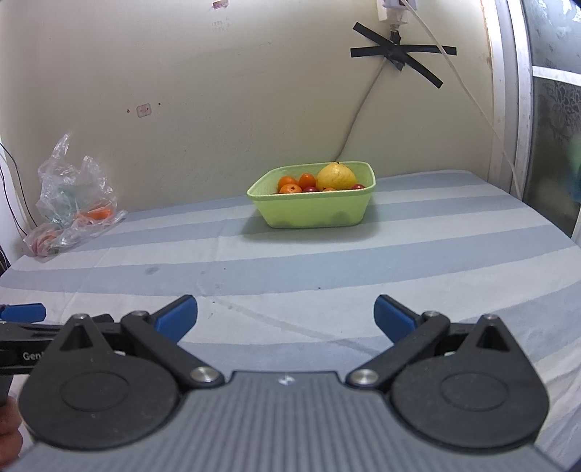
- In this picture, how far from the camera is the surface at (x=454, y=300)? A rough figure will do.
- 0.21m.
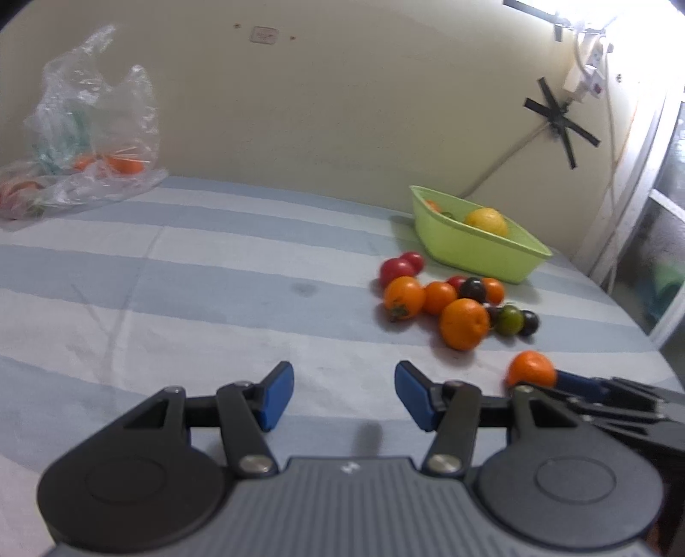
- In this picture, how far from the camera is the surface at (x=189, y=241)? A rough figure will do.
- 0.27m.
